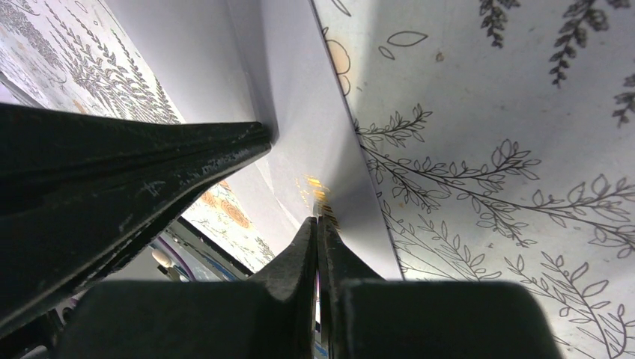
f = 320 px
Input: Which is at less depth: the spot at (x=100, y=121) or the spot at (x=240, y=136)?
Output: Closer: the spot at (x=100, y=121)
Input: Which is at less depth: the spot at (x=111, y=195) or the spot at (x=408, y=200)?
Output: Closer: the spot at (x=111, y=195)
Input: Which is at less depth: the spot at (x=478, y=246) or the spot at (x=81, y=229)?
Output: Closer: the spot at (x=81, y=229)
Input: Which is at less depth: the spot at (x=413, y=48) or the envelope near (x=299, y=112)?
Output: Closer: the spot at (x=413, y=48)
